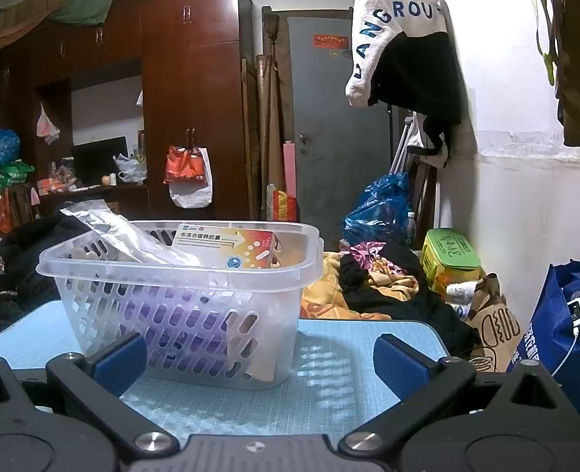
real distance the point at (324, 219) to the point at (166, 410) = 2601 mm
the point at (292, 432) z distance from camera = 263 mm
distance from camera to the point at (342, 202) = 2804 mm
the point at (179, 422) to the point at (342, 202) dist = 2621 mm
